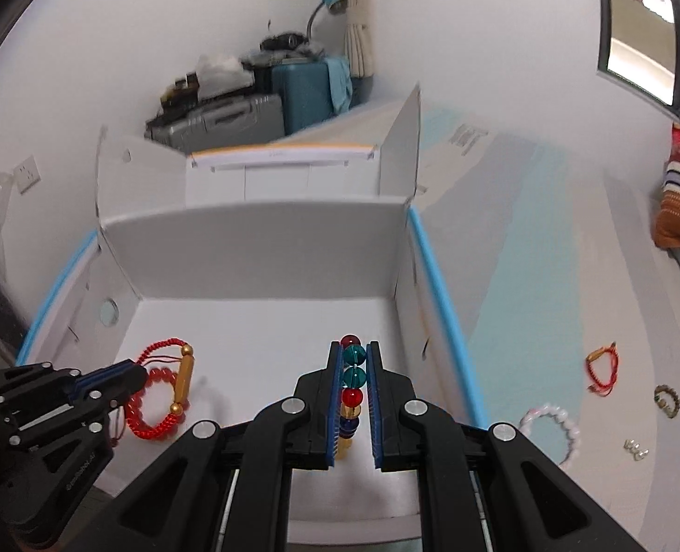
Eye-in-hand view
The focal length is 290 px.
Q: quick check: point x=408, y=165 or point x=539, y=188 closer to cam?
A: point x=408, y=165
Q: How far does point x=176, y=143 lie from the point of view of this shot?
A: about 0.628 meters
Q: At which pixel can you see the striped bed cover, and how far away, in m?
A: x=535, y=257, 0.379 meters
